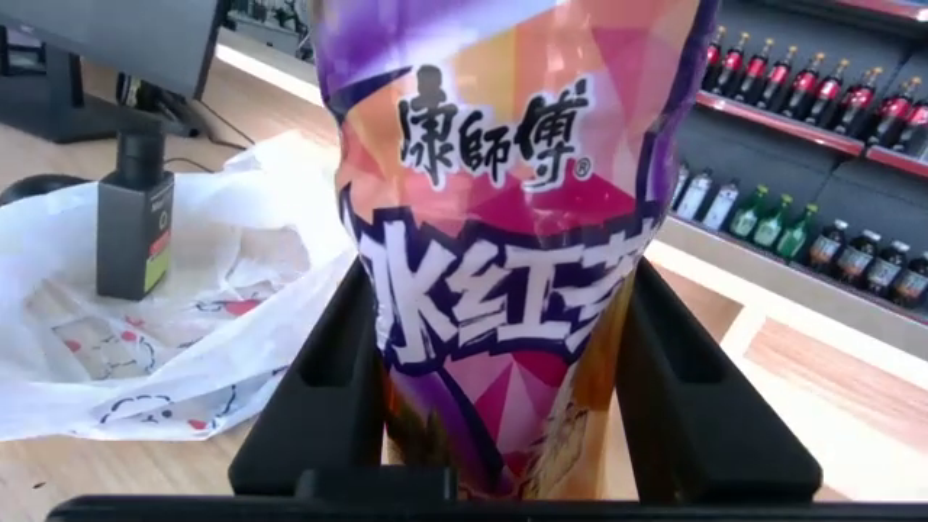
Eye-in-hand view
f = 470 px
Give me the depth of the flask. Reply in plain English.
Roughly 36.5 centimetres from the viewpoint.
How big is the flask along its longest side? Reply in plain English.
Maybe 14.1 centimetres.
